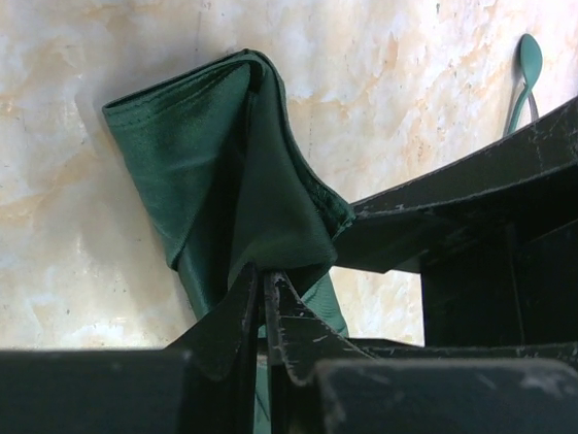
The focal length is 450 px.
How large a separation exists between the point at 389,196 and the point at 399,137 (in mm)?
157

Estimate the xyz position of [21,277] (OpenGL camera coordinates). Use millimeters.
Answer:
(-91, -21, -145)

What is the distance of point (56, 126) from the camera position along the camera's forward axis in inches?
5.56

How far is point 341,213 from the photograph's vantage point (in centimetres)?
14.7

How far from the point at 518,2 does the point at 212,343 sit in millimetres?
414

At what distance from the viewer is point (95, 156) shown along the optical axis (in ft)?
0.50

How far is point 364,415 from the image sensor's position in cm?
3.1

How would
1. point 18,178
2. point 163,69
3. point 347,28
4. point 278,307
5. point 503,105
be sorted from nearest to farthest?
point 278,307, point 18,178, point 163,69, point 347,28, point 503,105

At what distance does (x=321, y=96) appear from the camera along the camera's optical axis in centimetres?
23.2

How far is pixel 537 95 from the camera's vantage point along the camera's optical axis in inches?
18.54

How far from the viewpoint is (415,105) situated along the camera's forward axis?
302 mm

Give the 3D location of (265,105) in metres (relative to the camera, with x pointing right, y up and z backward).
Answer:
(-0.009, 0.042, -0.169)

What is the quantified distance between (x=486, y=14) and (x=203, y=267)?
0.30m

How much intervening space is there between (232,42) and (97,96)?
0.06 meters

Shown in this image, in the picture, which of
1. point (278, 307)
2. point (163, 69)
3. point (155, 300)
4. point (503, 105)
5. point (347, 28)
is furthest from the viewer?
point (503, 105)

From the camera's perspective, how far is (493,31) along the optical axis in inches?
14.12

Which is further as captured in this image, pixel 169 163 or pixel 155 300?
pixel 155 300

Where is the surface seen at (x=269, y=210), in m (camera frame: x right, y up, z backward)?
(-0.007, 0.002, -0.149)

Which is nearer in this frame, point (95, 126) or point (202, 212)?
point (95, 126)

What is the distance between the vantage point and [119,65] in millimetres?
151

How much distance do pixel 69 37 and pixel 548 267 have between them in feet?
0.53
